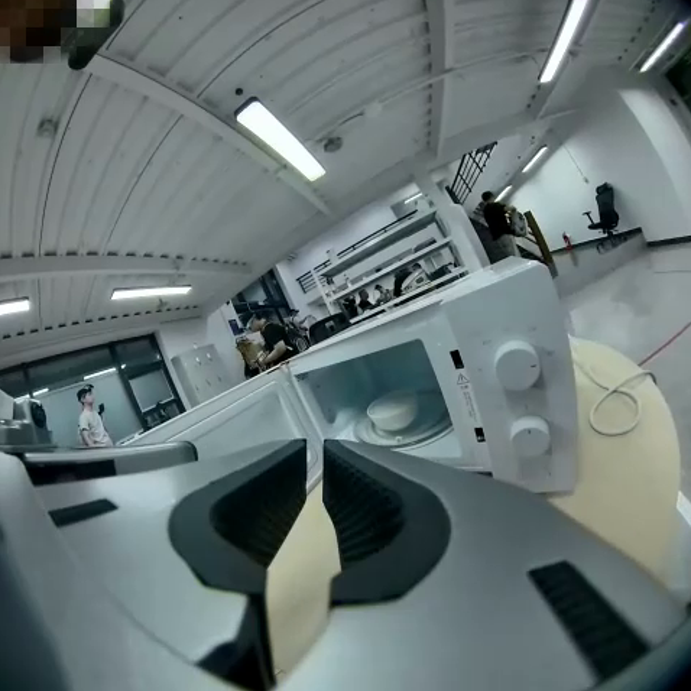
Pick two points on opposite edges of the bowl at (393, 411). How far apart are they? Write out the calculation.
Real size ~ 9.3 cm
Edges: (367, 411), (417, 411)
Apparent size = 417 - 367 = 50 px
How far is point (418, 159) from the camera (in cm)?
263.7
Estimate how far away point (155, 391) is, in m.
3.677
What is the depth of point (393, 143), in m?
2.292
